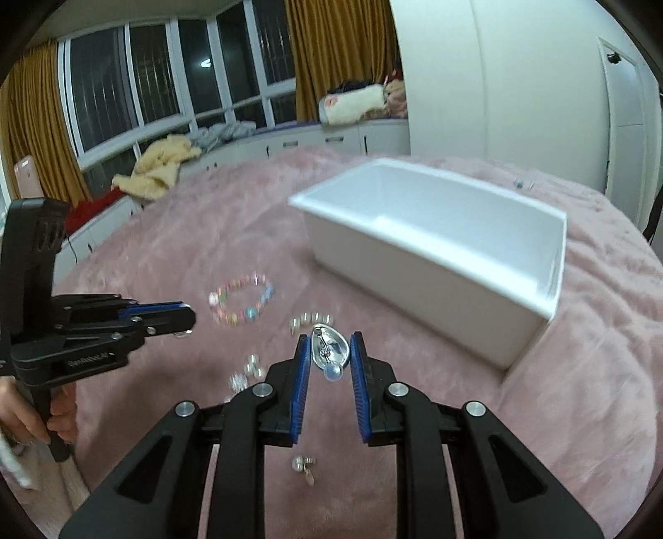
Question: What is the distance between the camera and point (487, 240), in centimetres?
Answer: Point (487, 240) sits about 28.9 cm away.

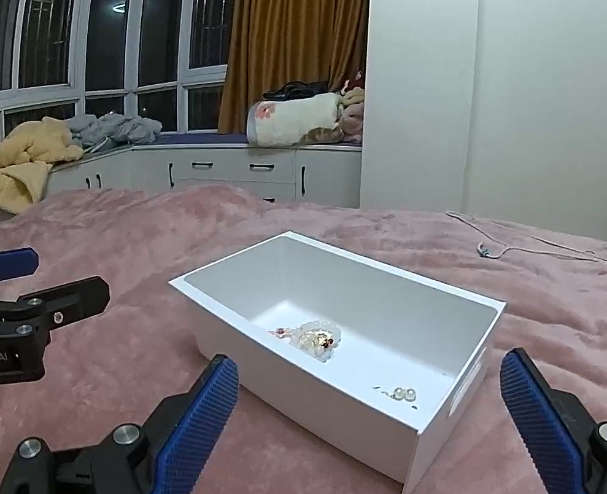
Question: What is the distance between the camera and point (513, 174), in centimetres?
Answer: Point (513, 174) sits about 122.2 cm away.

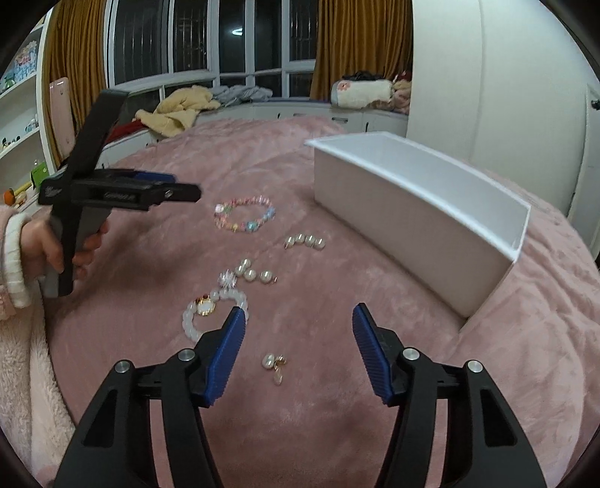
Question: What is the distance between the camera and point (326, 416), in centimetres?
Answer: Point (326, 416) sits about 13.5 cm away.

